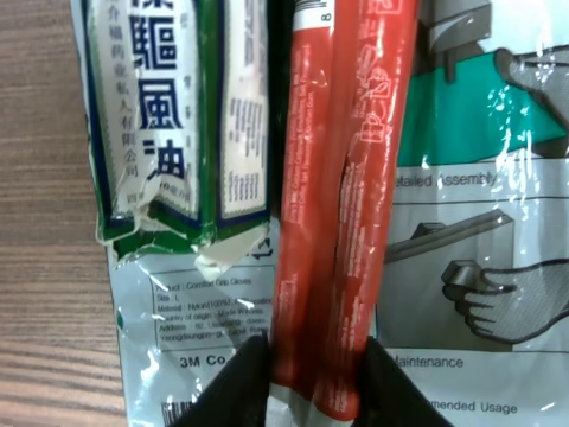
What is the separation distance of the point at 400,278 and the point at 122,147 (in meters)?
0.07

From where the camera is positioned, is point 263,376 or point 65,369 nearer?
point 263,376

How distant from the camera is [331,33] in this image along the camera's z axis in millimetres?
78

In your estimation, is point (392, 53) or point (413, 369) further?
point (413, 369)

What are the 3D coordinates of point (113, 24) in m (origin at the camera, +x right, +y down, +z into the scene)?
(-0.032, -0.035, 0.073)

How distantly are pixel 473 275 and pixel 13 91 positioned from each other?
0.477ft

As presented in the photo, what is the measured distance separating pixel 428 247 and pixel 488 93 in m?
0.04

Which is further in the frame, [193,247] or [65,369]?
[65,369]

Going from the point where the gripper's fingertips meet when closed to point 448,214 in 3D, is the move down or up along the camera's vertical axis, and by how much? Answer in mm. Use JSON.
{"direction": "up", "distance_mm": 34}

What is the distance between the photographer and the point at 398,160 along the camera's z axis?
0.09 m

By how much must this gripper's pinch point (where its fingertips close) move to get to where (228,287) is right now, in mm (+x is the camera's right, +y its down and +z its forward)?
(-22, -14, 11)

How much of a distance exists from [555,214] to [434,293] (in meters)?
0.03

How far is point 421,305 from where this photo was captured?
9.5 cm

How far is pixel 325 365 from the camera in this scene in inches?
3.47

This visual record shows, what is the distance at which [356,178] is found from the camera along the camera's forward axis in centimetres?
8.0

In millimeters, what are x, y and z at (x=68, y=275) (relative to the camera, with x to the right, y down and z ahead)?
(-71, 20, 131)

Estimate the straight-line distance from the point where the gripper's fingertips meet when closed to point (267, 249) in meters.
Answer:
0.03

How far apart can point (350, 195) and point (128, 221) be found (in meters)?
0.05

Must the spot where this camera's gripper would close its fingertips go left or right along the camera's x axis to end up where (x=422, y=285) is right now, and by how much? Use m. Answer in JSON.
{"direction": "right", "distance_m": 0.028}

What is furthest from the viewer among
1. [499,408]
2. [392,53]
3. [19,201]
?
[19,201]

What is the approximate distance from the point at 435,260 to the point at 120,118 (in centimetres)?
7.7

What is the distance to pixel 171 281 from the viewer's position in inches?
4.34

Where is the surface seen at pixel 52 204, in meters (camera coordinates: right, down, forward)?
(-0.074, -0.003, 0.129)

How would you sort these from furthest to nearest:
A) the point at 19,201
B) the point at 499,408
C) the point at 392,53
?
the point at 19,201, the point at 499,408, the point at 392,53

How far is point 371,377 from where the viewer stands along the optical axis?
0.243 feet

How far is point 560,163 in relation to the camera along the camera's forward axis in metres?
0.08

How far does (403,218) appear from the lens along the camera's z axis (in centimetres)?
9.3
